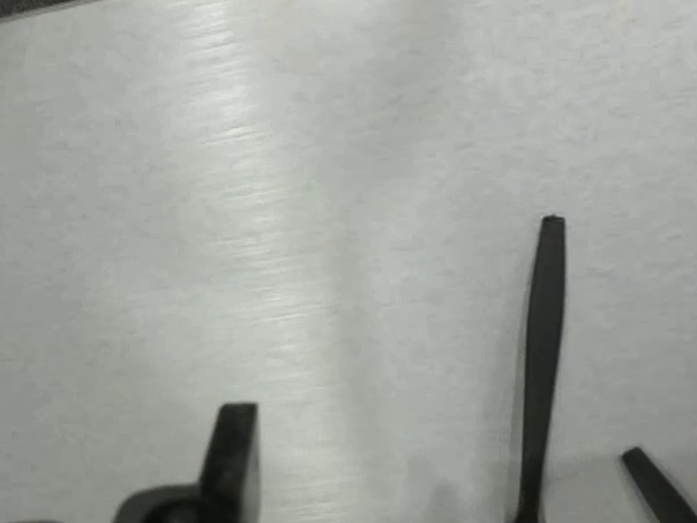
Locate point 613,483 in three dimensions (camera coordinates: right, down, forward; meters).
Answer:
(0.097, 0.081, 0.309)

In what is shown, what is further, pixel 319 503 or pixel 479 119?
pixel 319 503

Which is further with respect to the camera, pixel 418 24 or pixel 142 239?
pixel 142 239

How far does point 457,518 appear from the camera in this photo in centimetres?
31.8

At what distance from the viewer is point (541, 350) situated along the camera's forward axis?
305 mm

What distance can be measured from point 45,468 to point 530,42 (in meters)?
0.250

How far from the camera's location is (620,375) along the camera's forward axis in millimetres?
305

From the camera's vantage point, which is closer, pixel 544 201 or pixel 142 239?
pixel 544 201

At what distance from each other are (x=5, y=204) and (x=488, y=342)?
19.5 centimetres

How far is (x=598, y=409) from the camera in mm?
307

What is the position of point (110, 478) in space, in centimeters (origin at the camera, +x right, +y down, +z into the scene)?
(-9.7, 8.9, 33.7)

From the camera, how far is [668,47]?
0.293 m

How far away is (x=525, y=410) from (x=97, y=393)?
167 millimetres

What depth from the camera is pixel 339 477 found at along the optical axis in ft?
1.059

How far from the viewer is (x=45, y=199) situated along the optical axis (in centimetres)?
32.9

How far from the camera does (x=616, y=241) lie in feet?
0.987

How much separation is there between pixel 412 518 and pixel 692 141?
0.553ft

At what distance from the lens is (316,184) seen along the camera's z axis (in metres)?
0.314

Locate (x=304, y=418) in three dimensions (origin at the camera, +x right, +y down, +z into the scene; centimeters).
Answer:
(-1.7, 6.1, 32.3)

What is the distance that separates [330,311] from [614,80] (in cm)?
12.7

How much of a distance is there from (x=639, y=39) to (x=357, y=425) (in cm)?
16.8
